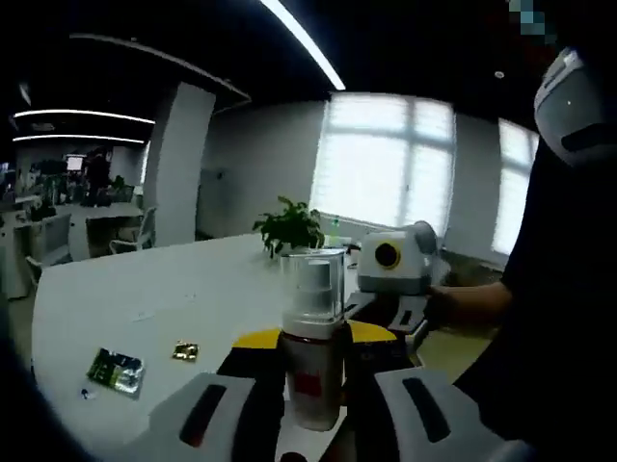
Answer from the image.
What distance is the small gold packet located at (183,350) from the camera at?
approx. 366 mm
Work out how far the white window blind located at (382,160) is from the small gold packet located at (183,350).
approx. 2556 mm
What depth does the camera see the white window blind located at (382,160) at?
approx. 2313 mm
